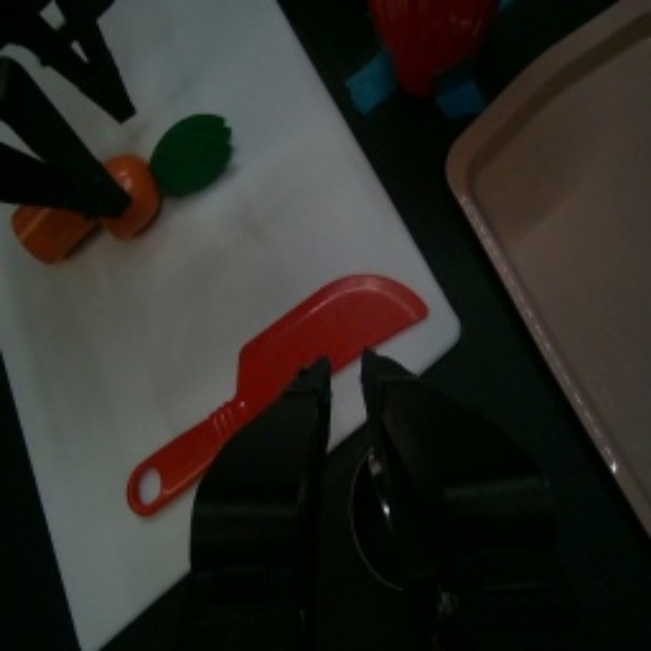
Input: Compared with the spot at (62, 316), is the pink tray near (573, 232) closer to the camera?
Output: Yes
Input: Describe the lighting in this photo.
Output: Dim and dark
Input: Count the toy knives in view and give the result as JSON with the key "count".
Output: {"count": 1}
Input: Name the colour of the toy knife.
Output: Red
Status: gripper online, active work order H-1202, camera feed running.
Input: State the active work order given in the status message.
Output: The active work order is H-1202.
